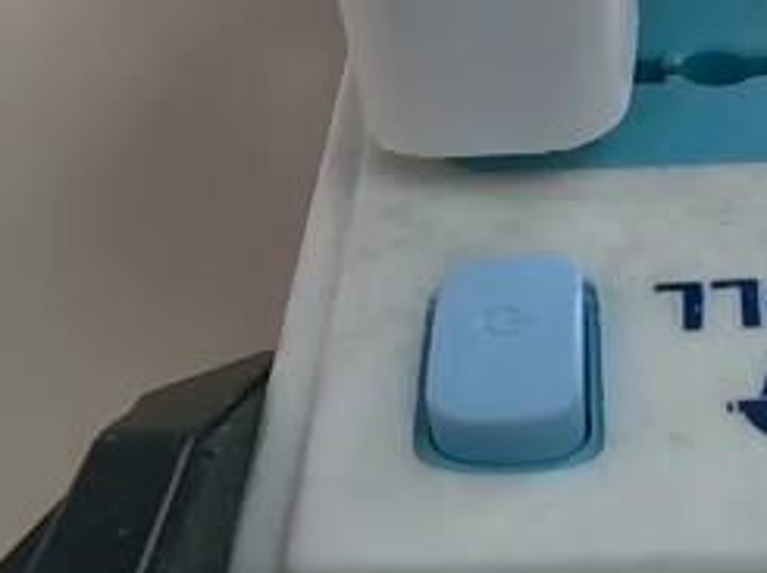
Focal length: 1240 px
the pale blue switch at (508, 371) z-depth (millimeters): 88
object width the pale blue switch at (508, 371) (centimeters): 1.1
